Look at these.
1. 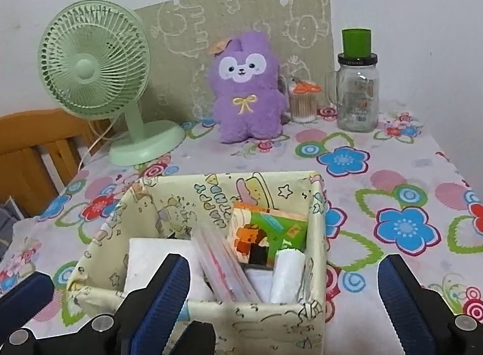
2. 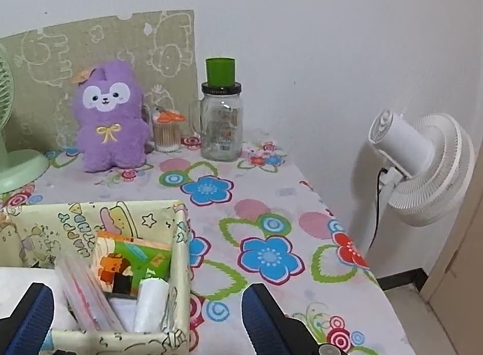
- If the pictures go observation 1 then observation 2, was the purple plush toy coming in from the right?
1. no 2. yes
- 2
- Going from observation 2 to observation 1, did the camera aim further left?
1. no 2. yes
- 2
